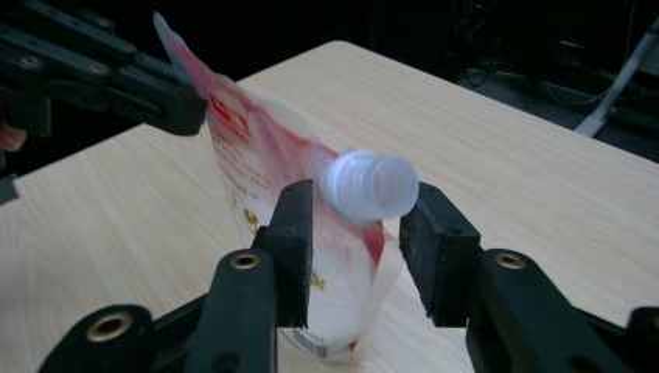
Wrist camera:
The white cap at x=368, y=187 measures 0.016 metres across.
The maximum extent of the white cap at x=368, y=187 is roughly 0.023 metres.
